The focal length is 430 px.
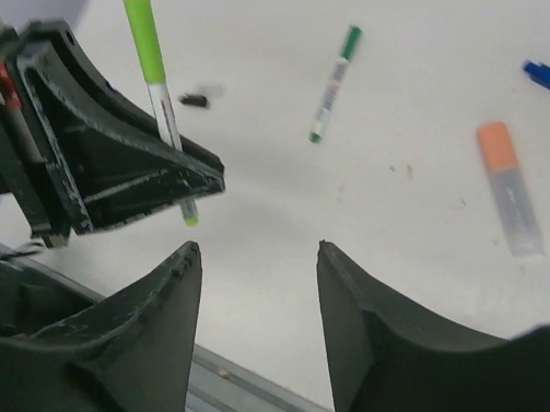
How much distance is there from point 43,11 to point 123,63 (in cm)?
24.7

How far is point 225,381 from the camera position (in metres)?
0.43

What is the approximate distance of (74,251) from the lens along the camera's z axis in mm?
566

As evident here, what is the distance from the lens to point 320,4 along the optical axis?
1.675 feet

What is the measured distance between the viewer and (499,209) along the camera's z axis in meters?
0.37

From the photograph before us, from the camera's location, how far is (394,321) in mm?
81

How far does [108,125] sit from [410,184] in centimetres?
29.2

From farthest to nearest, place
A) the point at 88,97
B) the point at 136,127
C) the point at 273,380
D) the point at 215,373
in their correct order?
the point at 215,373, the point at 273,380, the point at 136,127, the point at 88,97

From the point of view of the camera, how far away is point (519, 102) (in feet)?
1.27

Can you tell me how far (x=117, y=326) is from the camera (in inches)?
3.02

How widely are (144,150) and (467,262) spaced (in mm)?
287

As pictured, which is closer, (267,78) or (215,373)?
(215,373)

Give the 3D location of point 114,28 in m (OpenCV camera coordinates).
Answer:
(-0.257, -0.283, 0.668)

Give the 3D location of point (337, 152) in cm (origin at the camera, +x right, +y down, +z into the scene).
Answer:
(6.5, -5.6, 44.8)

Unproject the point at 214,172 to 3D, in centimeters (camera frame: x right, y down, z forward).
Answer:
(-3.5, -2.0, 24.8)

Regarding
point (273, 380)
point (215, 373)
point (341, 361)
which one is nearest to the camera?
point (341, 361)

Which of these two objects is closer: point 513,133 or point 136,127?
point 136,127

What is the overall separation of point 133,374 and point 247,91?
48.0 centimetres

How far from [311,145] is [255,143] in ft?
0.23

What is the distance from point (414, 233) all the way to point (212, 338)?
231mm

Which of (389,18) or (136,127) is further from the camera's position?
(389,18)

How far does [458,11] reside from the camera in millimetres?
436

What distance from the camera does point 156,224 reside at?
521mm
